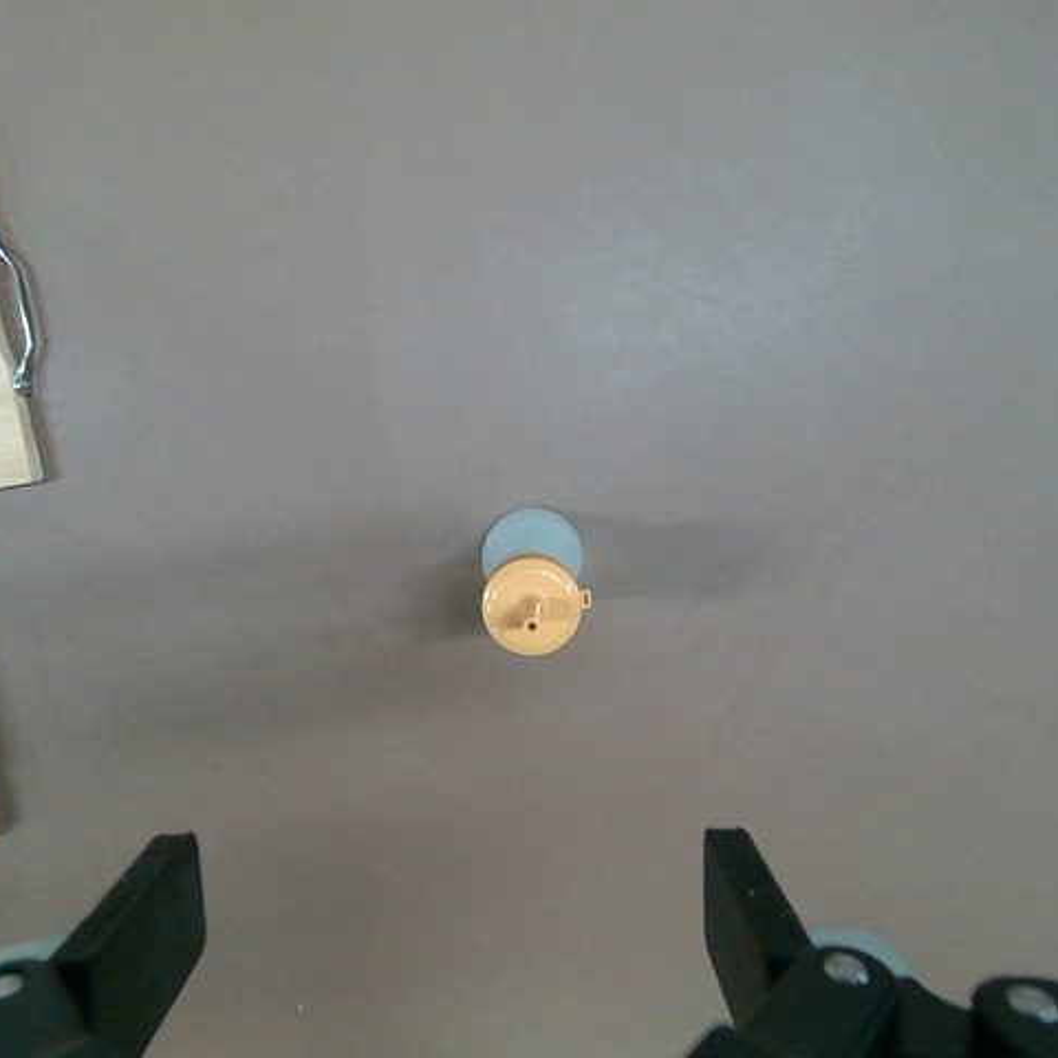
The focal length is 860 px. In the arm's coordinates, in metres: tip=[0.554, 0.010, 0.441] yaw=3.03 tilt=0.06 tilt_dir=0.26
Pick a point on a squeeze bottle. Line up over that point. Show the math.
Squeeze bottle: pixel (538, 598)
Spot straight below the gripper: (517, 568)
Offset right in the picture ≈ 0.011 m
Offset up in the picture ≈ -0.014 m
Picture right, in the arm's axes = (cos(yaw), sin(yaw)) = (cos(3.03), sin(3.03)) = (-0.994, 0.111)
Picture up, in the arm's axes = (-sin(yaw), cos(yaw)) = (-0.111, -0.994)
Move = offset right × picture right + offset up × picture up = 0.011 × (-0.994, 0.111) + (-0.014) × (-0.111, -0.994) = (-0.009, 0.015) m
Goal = tip + move = (0.554, 0.010) + (-0.009, 0.015) = (0.545, 0.025) m
Length of the move = √((-0.009)² + 0.015²) = 0.017 m
Lined up before the move (within 0.02 m)? 0.017 < 0.02, so yes
